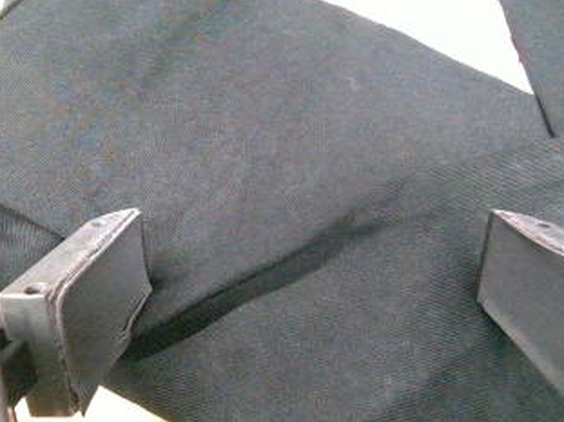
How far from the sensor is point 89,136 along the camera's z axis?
10.6 centimetres

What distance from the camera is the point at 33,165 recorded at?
99 mm

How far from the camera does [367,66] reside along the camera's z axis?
13.6cm

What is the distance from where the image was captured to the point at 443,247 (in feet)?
0.314

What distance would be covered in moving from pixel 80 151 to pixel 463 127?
0.113m

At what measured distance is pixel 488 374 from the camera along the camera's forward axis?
0.082 meters

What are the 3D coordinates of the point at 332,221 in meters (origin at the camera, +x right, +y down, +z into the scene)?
(0.013, 0.003, 0.098)

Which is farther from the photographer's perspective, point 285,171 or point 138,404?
point 285,171

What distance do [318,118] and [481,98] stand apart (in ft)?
0.180

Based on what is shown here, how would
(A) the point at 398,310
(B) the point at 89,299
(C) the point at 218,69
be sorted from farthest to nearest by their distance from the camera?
(C) the point at 218,69 > (A) the point at 398,310 > (B) the point at 89,299

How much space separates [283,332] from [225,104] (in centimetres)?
7.6

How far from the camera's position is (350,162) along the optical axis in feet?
0.356

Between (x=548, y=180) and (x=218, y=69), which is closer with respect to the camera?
(x=548, y=180)

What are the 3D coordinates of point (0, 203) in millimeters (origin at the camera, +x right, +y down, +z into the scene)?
(-68, -2, 93)

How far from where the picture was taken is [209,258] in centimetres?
9.4

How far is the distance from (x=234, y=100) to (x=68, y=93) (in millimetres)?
49

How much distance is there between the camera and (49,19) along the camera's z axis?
0.126m

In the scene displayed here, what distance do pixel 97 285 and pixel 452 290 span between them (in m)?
0.075

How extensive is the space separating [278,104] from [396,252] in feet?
0.204

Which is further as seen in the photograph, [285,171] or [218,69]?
[218,69]

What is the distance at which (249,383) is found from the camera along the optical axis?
8.2 centimetres

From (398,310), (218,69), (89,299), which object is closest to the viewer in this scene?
(89,299)

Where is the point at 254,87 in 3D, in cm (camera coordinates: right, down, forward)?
(-0.9, -4.1, 13.1)
